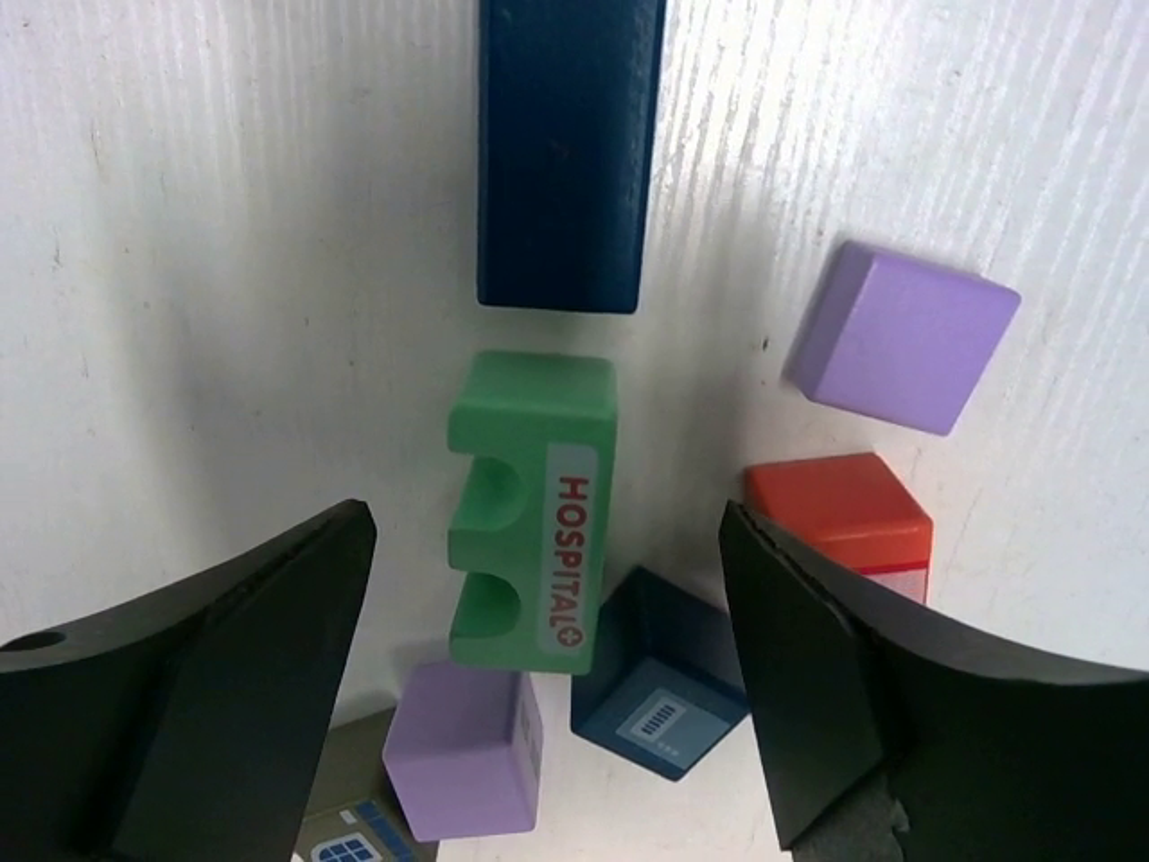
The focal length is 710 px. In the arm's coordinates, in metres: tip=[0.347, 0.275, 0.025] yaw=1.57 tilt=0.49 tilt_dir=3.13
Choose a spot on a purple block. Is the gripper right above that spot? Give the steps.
Purple block: pixel (903, 333)
Spot straight below the gripper: (545, 519)
Error right in the picture: about 0.067 m
Error up in the picture: about 0.042 m
Picture right, in the arm's axes = (cos(yaw), sin(yaw)) = (cos(1.57), sin(1.57)) = (0.001, 1.000)
Picture up, in the arm's axes = (-sin(yaw), cos(yaw)) = (-1.000, 0.001)
Move = error right * picture right + error up * picture up = 0.067 * (0.001, 1.000) + 0.042 * (-1.000, 0.001) = (-0.042, 0.067) m
New position = tip + move = (0.347, 0.275) + (-0.042, 0.067) = (0.305, 0.342) m
Length of the move = sqrt((-0.042)^2 + 0.067^2) = 0.079 m
Lined up (within 0.02 m)? 0.079 >= 0.02, so no
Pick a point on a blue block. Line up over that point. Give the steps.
Blue block: pixel (659, 695)
Spot straight below the gripper: (545, 519)
Error right in the picture: about 0.024 m
Error up in the picture: about -0.032 m
Picture right, in the arm's axes = (cos(yaw), sin(yaw)) = (cos(1.57), sin(1.57)) = (0.001, 1.000)
Picture up, in the arm's axes = (-sin(yaw), cos(yaw)) = (-1.000, 0.001)
Move = error right * picture right + error up * picture up = 0.024 * (0.001, 1.000) + (-0.032) * (-1.000, 0.001) = (0.032, 0.024) m
New position = tip + move = (0.347, 0.275) + (0.032, 0.024) = (0.379, 0.299) m
Length of the move = sqrt(0.032^2 + 0.024^2) = 0.040 m
Lined up already (within 0.02 m)? 0.040 >= 0.02, so no
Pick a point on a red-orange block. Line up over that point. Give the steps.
Red-orange block: pixel (844, 503)
Spot straight below the gripper: (545, 519)
Error right in the picture: about 0.059 m
Error up in the picture: about 0.008 m
Picture right, in the arm's axes = (cos(yaw), sin(yaw)) = (cos(1.57), sin(1.57)) = (0.001, 1.000)
Picture up, in the arm's axes = (-sin(yaw), cos(yaw)) = (-1.000, 0.001)
Move = error right * picture right + error up * picture up = 0.059 * (0.001, 1.000) + 0.008 * (-1.000, 0.001) = (-0.008, 0.059) m
New position = tip + move = (0.347, 0.275) + (-0.008, 0.059) = (0.339, 0.334) m
Length of the move = sqrt((-0.008)^2 + 0.059^2) = 0.060 m
Lined up already (within 0.02 m)? 0.060 >= 0.02, so no
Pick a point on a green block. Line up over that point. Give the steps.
Green block: pixel (532, 413)
Spot straight below the gripper: (545, 519)
Error right in the picture: about -0.002 m
Error up in the picture: about 0.031 m
Picture right, in the arm's axes = (cos(yaw), sin(yaw)) = (cos(1.57), sin(1.57)) = (0.001, 1.000)
Picture up, in the arm's axes = (-sin(yaw), cos(yaw)) = (-1.000, 0.001)
Move = error right * picture right + error up * picture up = -0.002 * (0.001, 1.000) + 0.031 * (-1.000, 0.001) = (-0.031, -0.002) m
New position = tip + move = (0.347, 0.275) + (-0.031, -0.002) = (0.316, 0.273) m
Length of the move = sqrt((-0.031)^2 + (-0.002)^2) = 0.031 m
Lined up already (within 0.02 m)? 0.031 >= 0.02, so no
